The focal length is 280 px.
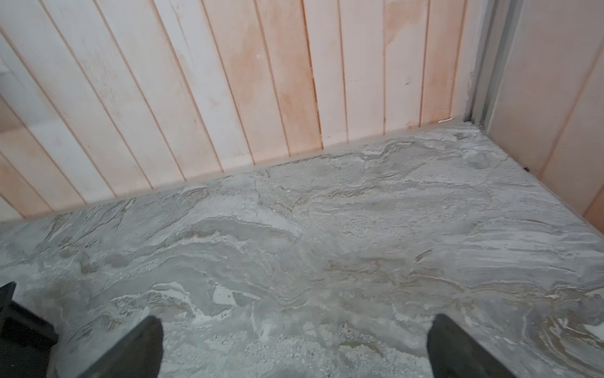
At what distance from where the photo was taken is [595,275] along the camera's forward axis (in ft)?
0.915

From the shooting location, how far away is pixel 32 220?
552 mm

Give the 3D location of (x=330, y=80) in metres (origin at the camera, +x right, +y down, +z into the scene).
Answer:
(0.045, -0.161, 0.429)

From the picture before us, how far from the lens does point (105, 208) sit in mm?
529

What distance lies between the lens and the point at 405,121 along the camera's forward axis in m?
0.477

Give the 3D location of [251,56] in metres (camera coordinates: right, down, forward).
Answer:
(-0.076, -0.186, 0.404)

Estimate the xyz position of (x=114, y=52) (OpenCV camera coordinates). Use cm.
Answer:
(-27.5, -18.7, 39.2)

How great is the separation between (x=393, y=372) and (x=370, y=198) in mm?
211

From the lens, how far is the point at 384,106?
458mm

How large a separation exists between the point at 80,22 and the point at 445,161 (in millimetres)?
567

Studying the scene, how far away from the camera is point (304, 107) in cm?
45.3

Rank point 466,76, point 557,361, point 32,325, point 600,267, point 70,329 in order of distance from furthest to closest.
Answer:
point 466,76
point 70,329
point 32,325
point 600,267
point 557,361

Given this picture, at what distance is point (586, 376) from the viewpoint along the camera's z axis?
229 mm

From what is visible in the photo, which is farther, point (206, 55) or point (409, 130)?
point (409, 130)

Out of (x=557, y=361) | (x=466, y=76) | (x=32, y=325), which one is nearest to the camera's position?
(x=557, y=361)

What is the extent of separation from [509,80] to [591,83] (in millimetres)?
109

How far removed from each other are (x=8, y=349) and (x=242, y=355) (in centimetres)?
23.6

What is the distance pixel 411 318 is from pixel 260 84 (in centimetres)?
35.8

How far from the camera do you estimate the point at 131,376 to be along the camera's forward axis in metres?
0.079

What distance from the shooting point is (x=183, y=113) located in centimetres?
45.1

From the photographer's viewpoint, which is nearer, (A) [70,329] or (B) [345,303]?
(B) [345,303]

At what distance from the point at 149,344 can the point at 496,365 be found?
9.9 centimetres

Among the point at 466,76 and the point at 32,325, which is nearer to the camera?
the point at 32,325
